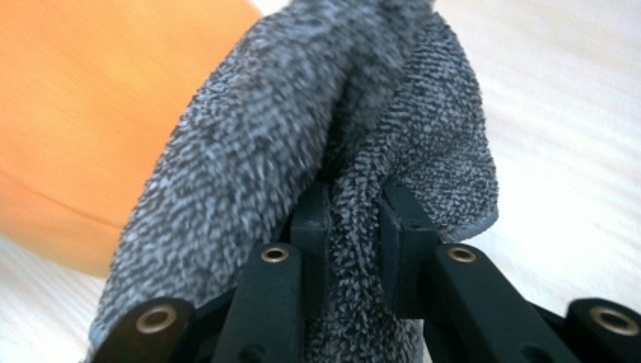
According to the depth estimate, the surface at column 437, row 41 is 9.6 centimeters from the camera.
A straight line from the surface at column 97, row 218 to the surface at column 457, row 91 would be 17.6 centimeters long.
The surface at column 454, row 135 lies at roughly 9.9 centimeters from the camera.
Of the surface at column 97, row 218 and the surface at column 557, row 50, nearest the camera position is the surface at column 97, row 218.
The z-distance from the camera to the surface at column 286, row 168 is 7.9 centimeters.
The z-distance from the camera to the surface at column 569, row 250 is 15.6 centimeters.
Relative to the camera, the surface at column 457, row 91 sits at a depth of 9.6 centimeters.
